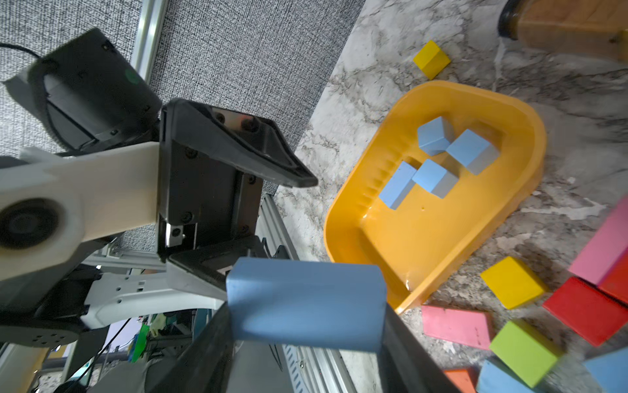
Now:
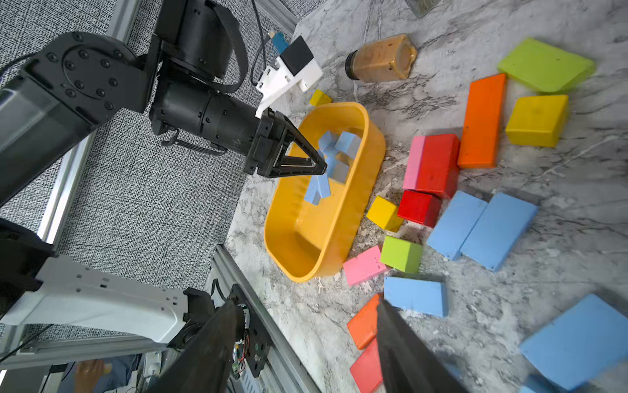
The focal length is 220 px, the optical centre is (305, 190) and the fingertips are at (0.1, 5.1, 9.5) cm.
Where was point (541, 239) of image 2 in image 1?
out of view
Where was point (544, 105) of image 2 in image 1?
out of view
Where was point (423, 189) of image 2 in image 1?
[611, 292]
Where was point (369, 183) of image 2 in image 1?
[496, 225]
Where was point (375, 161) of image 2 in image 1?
[520, 198]
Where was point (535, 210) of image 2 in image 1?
out of view
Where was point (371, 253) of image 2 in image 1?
[470, 320]
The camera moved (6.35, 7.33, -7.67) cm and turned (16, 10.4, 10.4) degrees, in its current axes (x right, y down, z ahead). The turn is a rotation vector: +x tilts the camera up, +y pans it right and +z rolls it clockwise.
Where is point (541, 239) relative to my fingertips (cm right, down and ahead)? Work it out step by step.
Match in image 1: out of view, so can't triangulate
Depth ≈ 18.2 cm
Right of the camera ≈ 19.6 cm
Down from the camera ≈ 3.8 cm
From the fingertips = (right, down, depth) − fingertips = (19.6, 3.8, 18.2) − (0.1, 5.1, 9.5) = (19.5, -1.3, 8.7) cm
Is that point where the fingertips would close? no
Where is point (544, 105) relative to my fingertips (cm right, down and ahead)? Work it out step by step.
Match in image 1: out of view, so can't triangulate
Depth ≈ 18.0 cm
Right of the camera ≈ 19.7 cm
Down from the camera ≈ -6.5 cm
From the fingertips = (right, down, depth) − fingertips = (19.7, -6.5, 18.0) − (0.1, 5.1, 9.5) = (19.6, -11.6, 8.5) cm
Is that point where the fingertips would close? no
